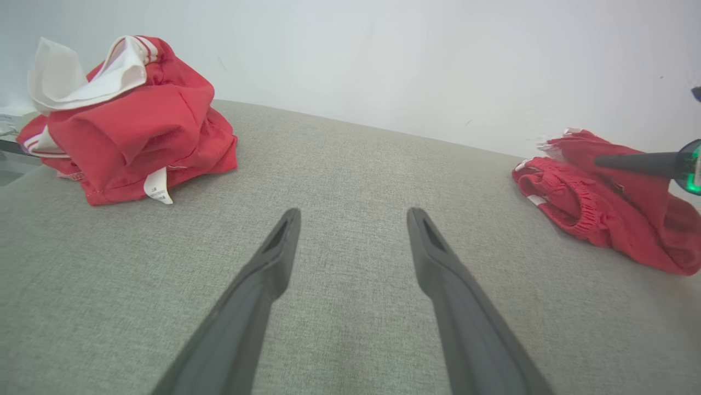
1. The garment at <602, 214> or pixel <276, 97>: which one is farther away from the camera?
My answer is pixel <276, 97>.
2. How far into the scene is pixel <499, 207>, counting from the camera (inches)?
That's 11.7 inches.
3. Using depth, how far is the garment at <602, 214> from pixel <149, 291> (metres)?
Around 0.395 metres.
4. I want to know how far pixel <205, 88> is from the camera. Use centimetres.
Roughly 26.0 centimetres from the viewpoint.
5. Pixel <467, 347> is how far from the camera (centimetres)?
6.0 centimetres, roughly.
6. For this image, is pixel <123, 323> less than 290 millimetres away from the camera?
Yes
